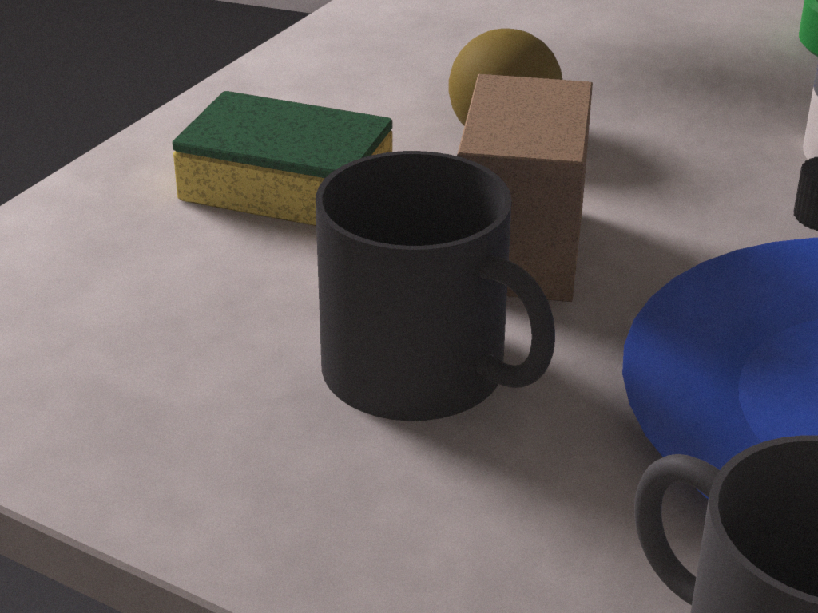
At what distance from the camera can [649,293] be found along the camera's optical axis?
29.42 inches

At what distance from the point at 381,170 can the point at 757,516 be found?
0.812 feet

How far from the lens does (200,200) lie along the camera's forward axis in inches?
32.05

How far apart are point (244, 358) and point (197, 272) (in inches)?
3.17

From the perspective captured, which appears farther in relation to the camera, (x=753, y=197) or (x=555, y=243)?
(x=753, y=197)

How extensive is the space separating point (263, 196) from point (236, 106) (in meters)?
0.067

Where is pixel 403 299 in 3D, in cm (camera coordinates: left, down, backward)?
(0.2, -0.3, -62.5)

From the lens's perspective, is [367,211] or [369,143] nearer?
[367,211]

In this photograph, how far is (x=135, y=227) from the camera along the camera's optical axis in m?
0.797

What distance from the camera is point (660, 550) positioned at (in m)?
0.547

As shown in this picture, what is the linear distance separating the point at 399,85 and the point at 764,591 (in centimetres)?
55.0

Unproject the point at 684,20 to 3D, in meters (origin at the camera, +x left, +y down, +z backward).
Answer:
(-0.191, -0.198, -1.029)

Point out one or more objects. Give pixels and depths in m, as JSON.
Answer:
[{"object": "box", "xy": [535, 168], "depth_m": 0.700}]

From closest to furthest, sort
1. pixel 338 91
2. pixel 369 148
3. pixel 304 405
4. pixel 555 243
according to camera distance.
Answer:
1. pixel 304 405
2. pixel 555 243
3. pixel 369 148
4. pixel 338 91

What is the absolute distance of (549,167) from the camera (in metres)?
0.699

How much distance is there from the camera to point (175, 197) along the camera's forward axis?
32.45 inches

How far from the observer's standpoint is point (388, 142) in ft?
2.699

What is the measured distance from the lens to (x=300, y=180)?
784 millimetres
